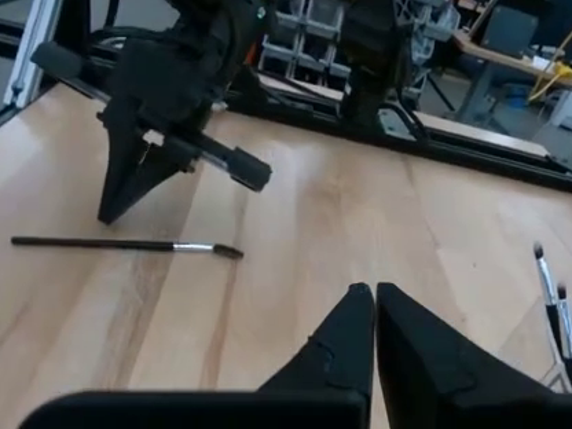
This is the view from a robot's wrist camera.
Estimate how far from the lens the surface at x=190, y=345 is.
Answer:
around 10.9 in
Work out which of the surface at x=348, y=326 and the surface at x=58, y=228 is closer to the camera.
Answer:
the surface at x=348, y=326
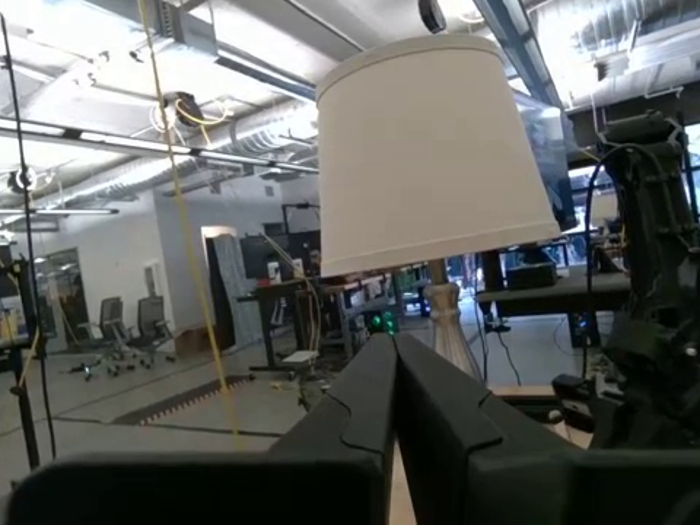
Estimate how far from the lens the surface at x=295, y=73 is.
Answer:
around 175.0 in
Work out which of the surface at x=336, y=407 and the surface at x=85, y=48 is closer to the camera.
Answer:
the surface at x=336, y=407
